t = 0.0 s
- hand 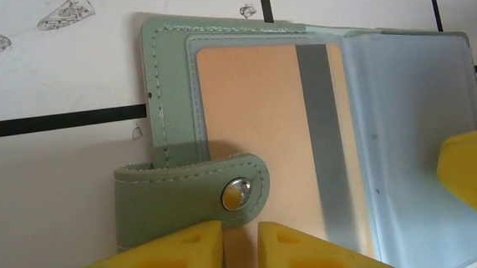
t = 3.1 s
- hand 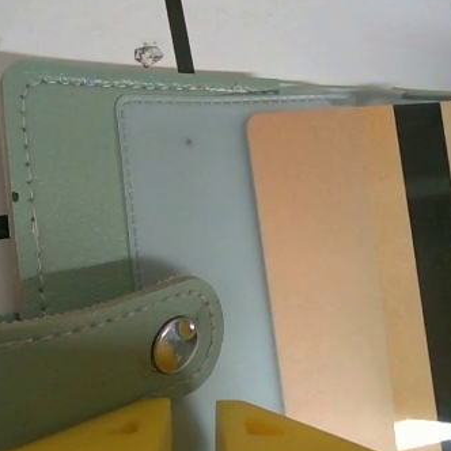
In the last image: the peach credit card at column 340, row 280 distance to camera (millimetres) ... 111
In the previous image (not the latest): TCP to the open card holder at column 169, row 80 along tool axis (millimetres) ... 20
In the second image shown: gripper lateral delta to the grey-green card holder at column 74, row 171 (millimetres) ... left 21
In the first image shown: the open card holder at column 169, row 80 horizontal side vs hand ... left
